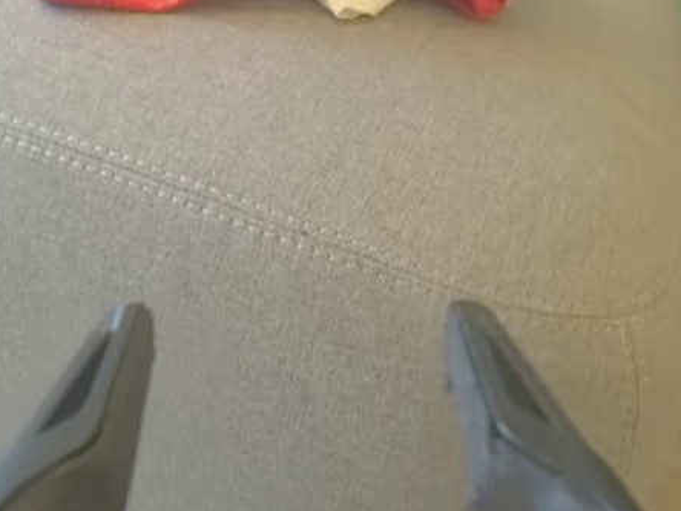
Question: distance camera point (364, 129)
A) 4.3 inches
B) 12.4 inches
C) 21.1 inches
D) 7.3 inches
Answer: B

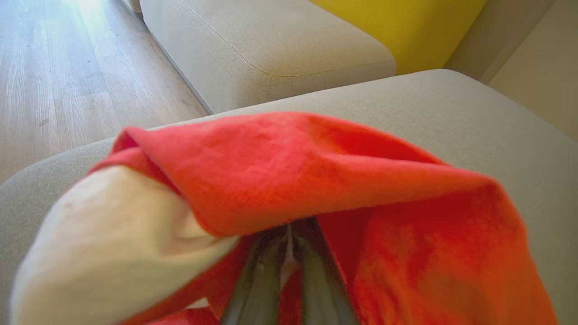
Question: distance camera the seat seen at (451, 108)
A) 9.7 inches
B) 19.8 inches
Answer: B

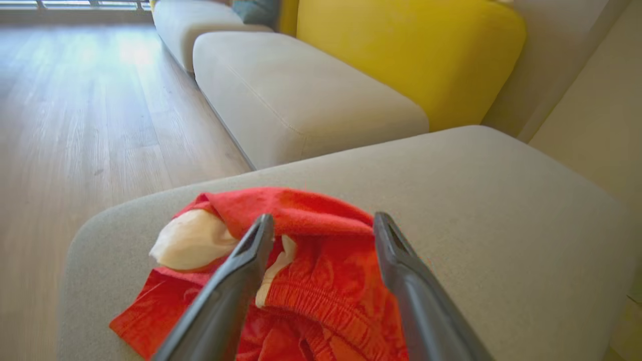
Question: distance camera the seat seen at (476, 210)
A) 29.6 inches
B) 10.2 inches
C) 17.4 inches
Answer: C

